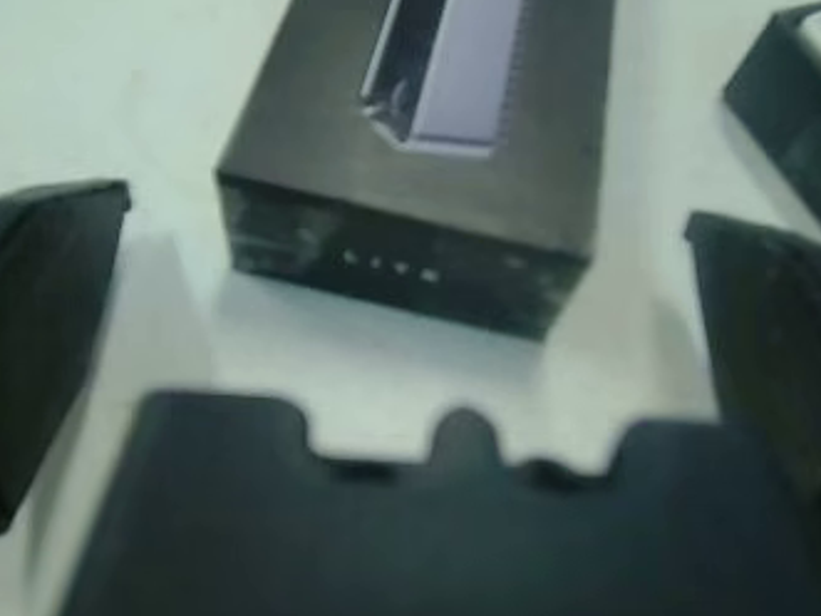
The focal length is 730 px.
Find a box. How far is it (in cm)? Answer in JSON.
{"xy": [412, 162], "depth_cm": 10.5}
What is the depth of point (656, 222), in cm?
13.8
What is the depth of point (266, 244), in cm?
11.3
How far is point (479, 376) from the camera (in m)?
0.118
